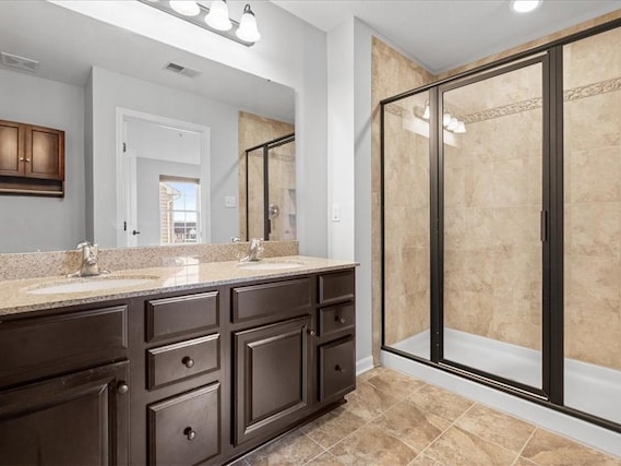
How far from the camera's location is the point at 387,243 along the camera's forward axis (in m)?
2.59

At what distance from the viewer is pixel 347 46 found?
237 centimetres

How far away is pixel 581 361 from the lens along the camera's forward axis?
2183 millimetres

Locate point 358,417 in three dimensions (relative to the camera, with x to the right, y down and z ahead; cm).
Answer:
(27, 103, 186)

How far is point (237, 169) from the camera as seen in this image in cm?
212

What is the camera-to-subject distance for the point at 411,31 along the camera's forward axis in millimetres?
2495

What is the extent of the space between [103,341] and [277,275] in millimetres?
705

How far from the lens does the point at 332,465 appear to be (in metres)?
1.50

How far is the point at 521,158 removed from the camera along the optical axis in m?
2.44

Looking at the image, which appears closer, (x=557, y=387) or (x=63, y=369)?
(x=63, y=369)

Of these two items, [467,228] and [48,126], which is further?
[467,228]

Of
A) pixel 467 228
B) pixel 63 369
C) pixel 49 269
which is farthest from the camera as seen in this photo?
pixel 467 228

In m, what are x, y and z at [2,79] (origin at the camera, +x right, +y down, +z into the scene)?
(-1.24, -0.62, 1.42)

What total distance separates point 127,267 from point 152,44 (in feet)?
3.77

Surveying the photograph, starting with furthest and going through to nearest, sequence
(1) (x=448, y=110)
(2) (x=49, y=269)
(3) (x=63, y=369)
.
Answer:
1. (1) (x=448, y=110)
2. (2) (x=49, y=269)
3. (3) (x=63, y=369)

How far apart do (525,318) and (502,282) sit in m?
0.31

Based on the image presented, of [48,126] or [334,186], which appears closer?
[48,126]

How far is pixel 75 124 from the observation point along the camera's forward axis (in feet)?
5.18

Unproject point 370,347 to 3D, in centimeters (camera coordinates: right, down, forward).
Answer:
(45, 85, 248)

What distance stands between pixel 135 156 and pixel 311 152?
114 cm

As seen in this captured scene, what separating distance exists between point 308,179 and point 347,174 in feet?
0.93

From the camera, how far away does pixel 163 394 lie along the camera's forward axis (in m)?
1.27

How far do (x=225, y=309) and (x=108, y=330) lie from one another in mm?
417
